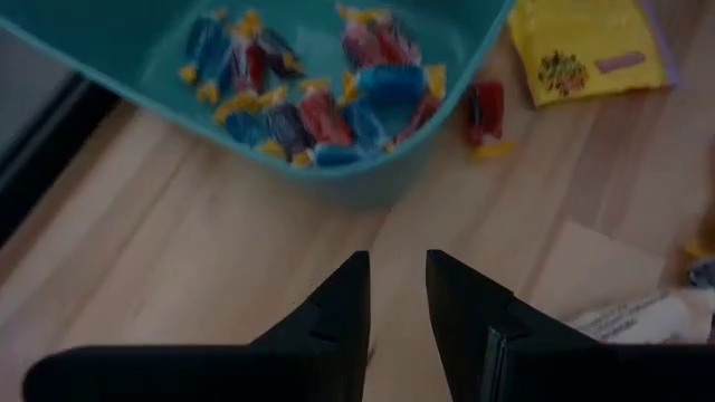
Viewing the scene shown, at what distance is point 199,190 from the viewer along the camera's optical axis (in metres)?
0.190

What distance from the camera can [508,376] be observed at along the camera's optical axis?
5.7cm

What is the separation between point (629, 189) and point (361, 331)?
15.1cm

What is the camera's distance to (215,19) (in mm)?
208

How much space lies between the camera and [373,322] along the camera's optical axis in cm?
15.8

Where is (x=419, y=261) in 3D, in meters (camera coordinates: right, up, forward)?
(0.027, -0.026, 0.164)

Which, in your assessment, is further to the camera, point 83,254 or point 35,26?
point 83,254

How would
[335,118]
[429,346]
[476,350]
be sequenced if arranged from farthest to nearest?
[335,118] > [429,346] > [476,350]

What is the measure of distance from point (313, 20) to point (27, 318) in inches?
8.52

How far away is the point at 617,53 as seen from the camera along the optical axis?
0.580 feet

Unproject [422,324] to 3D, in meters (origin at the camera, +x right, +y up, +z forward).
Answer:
(0.027, -0.052, 0.155)

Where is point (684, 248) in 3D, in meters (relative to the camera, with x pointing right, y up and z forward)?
(0.137, -0.019, 0.151)

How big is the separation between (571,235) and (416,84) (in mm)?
98

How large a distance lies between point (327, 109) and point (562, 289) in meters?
0.134

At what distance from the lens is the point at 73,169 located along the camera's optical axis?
20.6 centimetres

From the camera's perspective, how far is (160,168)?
7.80 inches

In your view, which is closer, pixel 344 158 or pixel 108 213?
pixel 344 158

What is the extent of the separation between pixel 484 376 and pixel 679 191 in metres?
0.155

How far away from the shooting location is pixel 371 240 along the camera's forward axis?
0.556 ft

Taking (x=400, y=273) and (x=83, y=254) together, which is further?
(x=83, y=254)

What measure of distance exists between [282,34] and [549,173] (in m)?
0.164

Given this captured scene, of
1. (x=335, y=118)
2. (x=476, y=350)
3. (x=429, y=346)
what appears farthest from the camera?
(x=335, y=118)

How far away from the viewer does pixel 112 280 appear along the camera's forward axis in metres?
0.179
